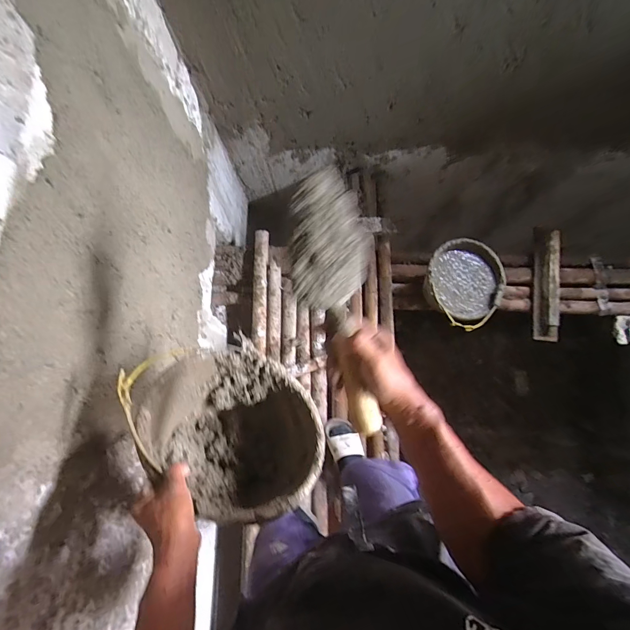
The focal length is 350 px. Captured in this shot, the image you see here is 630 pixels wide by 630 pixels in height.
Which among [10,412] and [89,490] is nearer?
[10,412]

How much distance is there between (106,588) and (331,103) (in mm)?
1354

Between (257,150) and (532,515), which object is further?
(257,150)

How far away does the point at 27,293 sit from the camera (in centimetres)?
45.1

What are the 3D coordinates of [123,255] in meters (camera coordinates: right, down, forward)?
(-0.363, -0.113, 0.655)

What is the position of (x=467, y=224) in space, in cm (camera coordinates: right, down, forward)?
(75.8, -45.0, 171.5)

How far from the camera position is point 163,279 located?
0.823 m

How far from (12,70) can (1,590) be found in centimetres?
66.2

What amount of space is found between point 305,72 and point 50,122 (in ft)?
2.464

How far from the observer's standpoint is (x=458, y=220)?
5.651 feet

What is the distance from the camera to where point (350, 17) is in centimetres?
85.2

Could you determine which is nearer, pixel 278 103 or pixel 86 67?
pixel 86 67

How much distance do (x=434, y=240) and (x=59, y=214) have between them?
66.99 inches

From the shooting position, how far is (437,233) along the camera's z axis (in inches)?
71.28

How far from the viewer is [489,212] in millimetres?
1628

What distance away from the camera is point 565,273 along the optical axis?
141.5 centimetres

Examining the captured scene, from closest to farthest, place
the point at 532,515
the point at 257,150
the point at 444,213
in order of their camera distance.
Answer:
the point at 532,515 < the point at 257,150 < the point at 444,213

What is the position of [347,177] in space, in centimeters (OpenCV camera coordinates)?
(13.3, -56.4, 142.2)

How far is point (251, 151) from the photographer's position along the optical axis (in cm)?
135.0

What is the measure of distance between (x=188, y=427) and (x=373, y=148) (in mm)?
1167

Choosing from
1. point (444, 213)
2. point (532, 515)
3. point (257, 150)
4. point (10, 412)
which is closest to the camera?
point (532, 515)

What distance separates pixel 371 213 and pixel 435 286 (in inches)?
17.34

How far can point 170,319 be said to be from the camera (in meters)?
0.870
